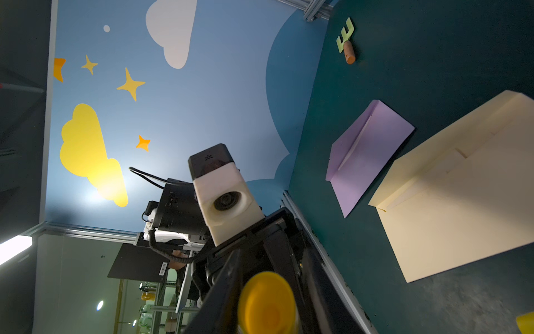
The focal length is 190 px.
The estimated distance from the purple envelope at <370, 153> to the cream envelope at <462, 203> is 0.170 meters.
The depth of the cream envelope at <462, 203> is 0.218 meters.
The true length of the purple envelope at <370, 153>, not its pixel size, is 0.207 meters.
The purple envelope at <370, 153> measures 0.110 meters across.
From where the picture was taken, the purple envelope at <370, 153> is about 0.377 meters away.
